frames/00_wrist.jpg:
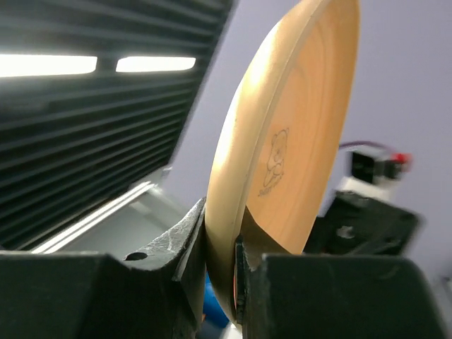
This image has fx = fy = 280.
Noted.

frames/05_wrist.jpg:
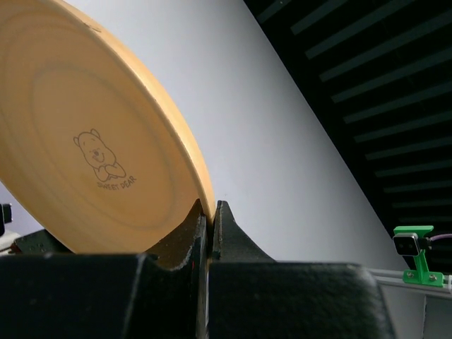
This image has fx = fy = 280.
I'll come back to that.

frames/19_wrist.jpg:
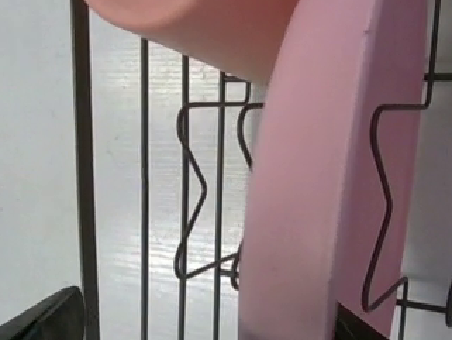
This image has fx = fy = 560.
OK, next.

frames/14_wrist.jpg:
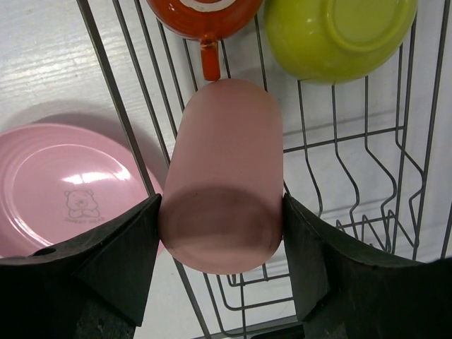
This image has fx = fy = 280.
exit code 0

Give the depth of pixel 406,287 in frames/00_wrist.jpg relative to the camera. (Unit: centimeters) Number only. 3.1
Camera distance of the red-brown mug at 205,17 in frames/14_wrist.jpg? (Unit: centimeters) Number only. 17.1
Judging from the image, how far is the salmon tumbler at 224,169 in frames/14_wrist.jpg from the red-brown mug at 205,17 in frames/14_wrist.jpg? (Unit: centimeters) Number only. 10.5
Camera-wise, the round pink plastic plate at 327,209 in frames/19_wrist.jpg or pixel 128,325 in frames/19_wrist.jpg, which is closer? round pink plastic plate at 327,209 in frames/19_wrist.jpg
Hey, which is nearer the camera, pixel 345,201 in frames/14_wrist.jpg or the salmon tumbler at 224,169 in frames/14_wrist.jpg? salmon tumbler at 224,169 in frames/14_wrist.jpg
